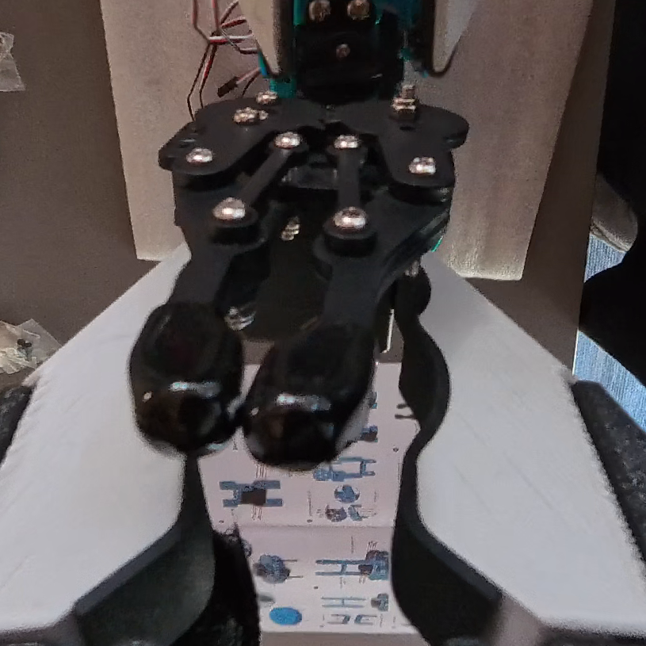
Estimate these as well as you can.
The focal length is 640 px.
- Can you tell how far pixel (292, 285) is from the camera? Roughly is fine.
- 12 centimetres
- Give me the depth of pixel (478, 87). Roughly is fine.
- 39 centimetres
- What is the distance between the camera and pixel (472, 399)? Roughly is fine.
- 9 centimetres
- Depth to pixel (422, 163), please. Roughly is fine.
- 10 centimetres
